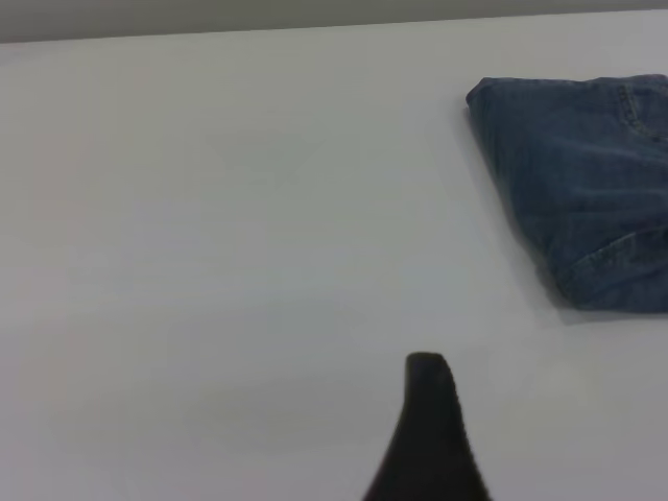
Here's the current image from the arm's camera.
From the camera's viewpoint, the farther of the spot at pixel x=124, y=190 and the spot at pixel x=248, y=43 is the spot at pixel x=248, y=43.
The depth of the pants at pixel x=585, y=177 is 54.1 centimetres.
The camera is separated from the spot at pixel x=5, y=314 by 47.7 centimetres.
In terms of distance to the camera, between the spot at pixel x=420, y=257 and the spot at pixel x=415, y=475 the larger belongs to the spot at pixel x=420, y=257.
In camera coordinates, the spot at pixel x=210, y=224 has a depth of 53.7 centimetres.
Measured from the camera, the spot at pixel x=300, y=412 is 44.7 centimetres away.
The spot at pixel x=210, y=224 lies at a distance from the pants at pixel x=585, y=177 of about 31.7 centimetres.
